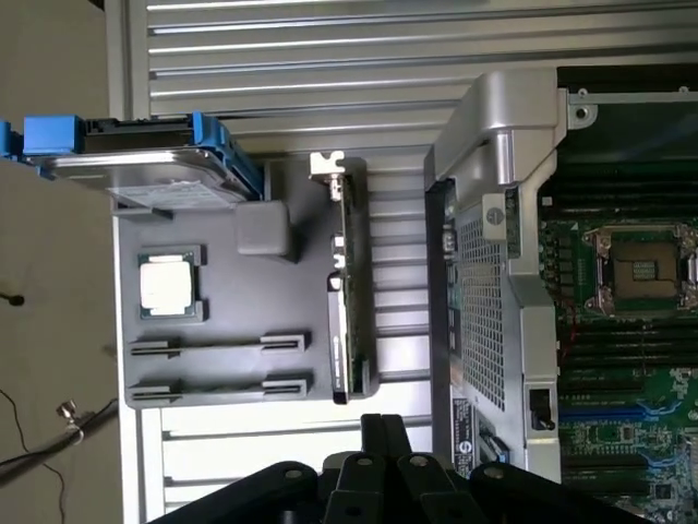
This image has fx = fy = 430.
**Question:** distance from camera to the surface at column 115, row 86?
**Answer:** Approximately 38 centimeters.

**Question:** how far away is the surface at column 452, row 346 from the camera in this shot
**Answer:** I'd say 35 centimeters.

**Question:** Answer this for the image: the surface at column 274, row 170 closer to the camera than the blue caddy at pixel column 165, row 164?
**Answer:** no

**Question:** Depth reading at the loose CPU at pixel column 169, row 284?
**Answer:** It's 35 centimeters away.

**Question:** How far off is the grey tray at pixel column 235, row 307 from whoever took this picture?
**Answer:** Roughly 37 centimeters from the viewpoint.

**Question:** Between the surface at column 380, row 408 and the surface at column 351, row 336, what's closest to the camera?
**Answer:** I'd say the surface at column 351, row 336.

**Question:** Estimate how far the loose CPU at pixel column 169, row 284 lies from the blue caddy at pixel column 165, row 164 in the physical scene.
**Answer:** The distance is about 15 centimeters.

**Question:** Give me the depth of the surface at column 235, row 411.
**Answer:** I'd estimate 37 centimeters.

